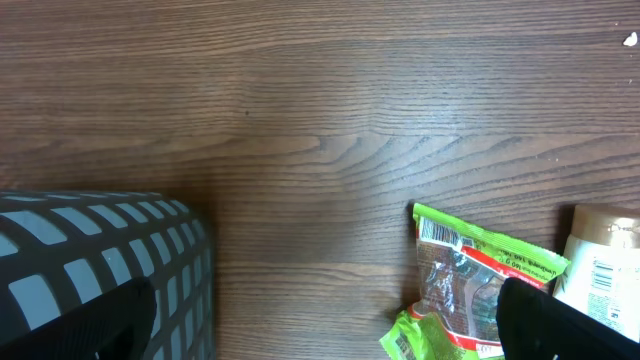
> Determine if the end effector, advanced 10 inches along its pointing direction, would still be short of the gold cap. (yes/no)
no
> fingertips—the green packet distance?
about 8.7 inches
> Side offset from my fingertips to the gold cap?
9.1 inches to the right
